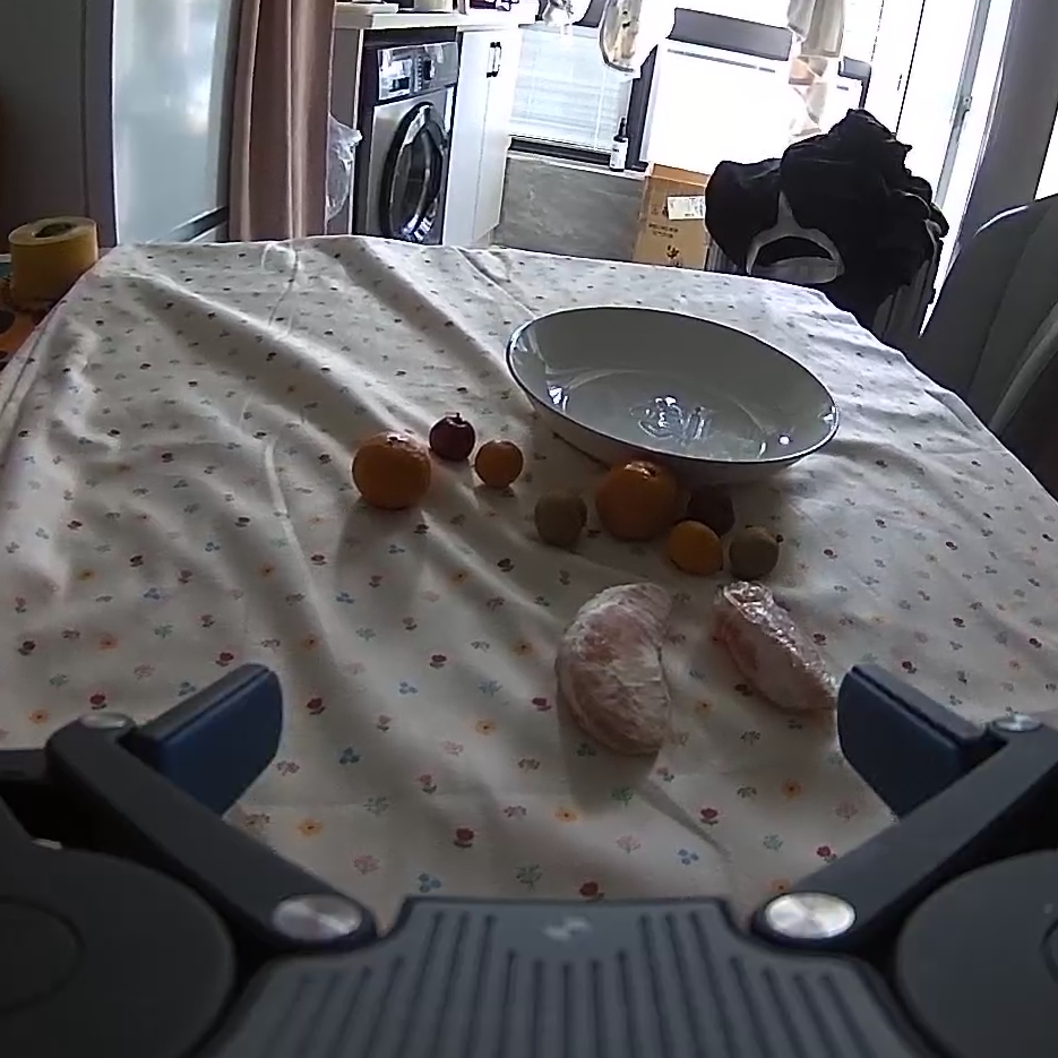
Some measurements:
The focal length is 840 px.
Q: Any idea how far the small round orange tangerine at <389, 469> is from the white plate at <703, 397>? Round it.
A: ~24 cm
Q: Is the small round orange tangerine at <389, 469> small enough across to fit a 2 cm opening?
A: No
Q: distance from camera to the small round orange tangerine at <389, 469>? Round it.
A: ~41 cm
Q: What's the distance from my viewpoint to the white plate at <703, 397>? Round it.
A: ~56 cm
